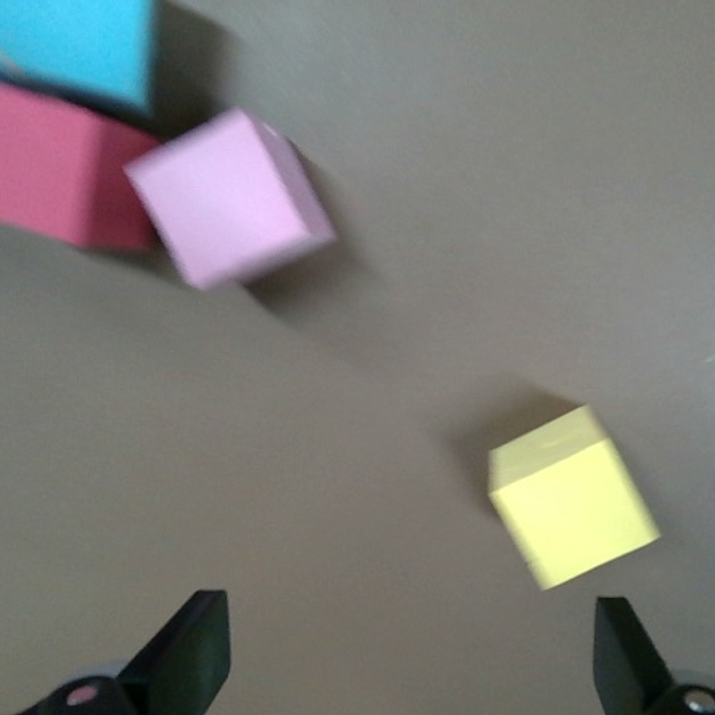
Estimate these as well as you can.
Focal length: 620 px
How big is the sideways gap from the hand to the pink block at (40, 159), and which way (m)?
0.178 m left
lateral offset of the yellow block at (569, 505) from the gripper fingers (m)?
0.067 m right
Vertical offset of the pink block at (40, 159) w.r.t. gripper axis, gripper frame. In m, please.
0.158 m up
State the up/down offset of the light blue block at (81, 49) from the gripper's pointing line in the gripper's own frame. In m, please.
0.202 m up
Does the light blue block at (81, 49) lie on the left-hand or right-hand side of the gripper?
Left
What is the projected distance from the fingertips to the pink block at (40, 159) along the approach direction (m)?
~0.133 m
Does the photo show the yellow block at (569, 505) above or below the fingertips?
Above
